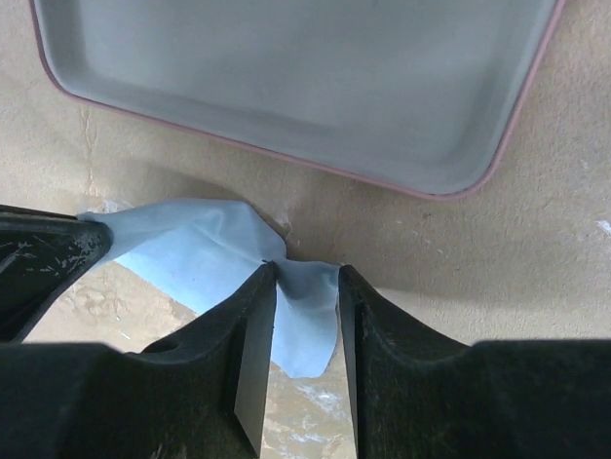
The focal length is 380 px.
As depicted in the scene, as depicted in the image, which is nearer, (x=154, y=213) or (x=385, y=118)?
(x=385, y=118)

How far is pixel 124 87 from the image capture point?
15.1 centimetres

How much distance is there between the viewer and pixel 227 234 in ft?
0.512

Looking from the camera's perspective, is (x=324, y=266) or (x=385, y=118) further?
(x=324, y=266)

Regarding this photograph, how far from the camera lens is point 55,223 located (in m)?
0.129

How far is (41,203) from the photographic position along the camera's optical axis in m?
0.200

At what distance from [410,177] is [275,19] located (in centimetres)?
6.6

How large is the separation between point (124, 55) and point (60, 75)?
0.094 ft

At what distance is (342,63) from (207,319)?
8.6cm

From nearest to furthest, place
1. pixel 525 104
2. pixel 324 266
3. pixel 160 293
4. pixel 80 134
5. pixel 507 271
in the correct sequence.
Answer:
1. pixel 525 104
2. pixel 507 271
3. pixel 324 266
4. pixel 80 134
5. pixel 160 293

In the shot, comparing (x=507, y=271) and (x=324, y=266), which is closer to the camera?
(x=507, y=271)

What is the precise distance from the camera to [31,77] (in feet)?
0.550

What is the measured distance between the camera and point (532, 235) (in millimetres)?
121

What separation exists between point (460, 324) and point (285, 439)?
127mm

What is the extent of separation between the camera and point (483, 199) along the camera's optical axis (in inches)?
4.79

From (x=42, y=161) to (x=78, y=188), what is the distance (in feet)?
0.074

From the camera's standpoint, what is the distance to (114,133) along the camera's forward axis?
0.538 ft

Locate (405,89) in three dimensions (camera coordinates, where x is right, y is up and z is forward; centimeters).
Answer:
(3.1, 4.3, 11.6)

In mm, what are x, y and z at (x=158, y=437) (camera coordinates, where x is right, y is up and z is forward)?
(-20, -29, 52)

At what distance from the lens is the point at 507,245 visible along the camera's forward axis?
4.92 inches

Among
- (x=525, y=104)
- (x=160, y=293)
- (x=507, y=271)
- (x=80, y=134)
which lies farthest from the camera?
(x=160, y=293)

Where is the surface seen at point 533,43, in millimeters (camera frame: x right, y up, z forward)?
(61, 50, 101)

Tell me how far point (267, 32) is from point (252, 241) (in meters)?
0.075
